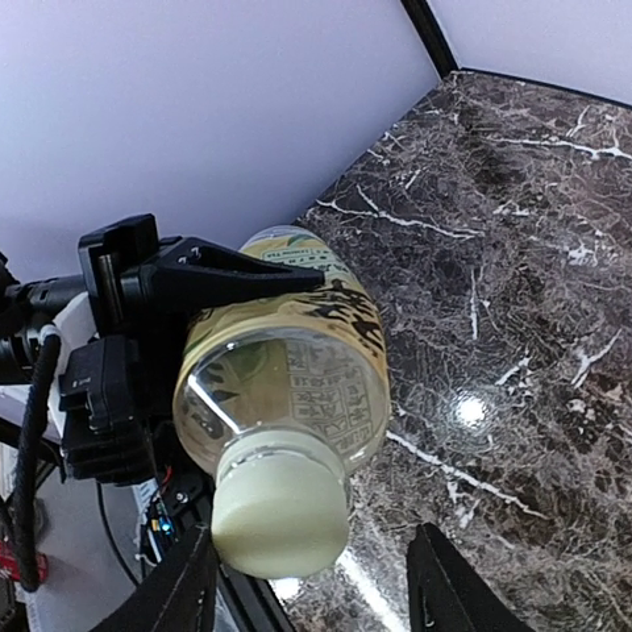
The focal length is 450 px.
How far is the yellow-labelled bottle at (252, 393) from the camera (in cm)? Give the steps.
True span ~ 6.3 cm
Endpoints: (181, 370), (383, 438)
Apparent span = sqrt((383 - 181)**2 + (438 - 370)**2) = 213 px
Distance = focal length * true span / apparent span = 450 * 6.3 / 213 = 13.3 cm
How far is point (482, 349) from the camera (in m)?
0.416
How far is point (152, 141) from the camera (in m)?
0.568
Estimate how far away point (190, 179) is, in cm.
62.5
